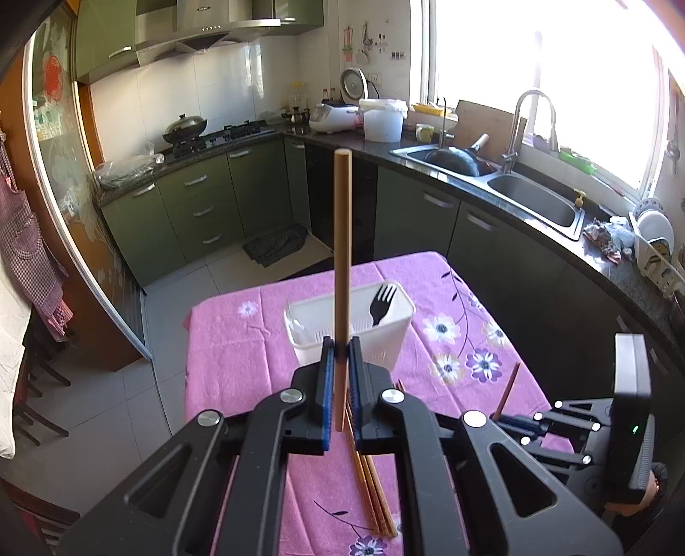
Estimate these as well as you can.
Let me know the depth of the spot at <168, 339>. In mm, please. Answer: 1277
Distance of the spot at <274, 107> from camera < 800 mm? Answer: no
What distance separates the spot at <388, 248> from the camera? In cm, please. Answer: 122.6
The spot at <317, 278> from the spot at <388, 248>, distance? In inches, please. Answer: 28.6
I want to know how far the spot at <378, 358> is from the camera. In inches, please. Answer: 13.2
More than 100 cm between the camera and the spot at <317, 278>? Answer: no
